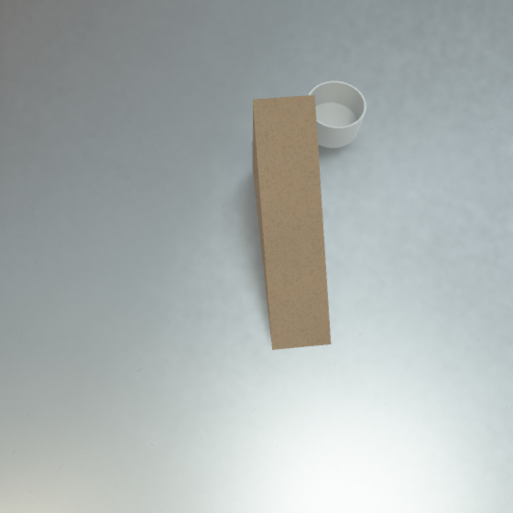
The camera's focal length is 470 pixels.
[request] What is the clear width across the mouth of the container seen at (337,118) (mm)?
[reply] 44
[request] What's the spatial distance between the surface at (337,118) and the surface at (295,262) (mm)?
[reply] 148
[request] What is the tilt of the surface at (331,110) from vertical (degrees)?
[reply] 90
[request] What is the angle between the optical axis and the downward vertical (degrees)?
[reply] 23
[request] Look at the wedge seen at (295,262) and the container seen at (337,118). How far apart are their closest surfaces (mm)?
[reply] 24
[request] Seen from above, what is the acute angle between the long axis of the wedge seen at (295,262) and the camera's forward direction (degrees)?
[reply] 7
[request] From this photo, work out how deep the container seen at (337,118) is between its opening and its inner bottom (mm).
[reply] 22
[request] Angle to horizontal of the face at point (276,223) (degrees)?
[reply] 29
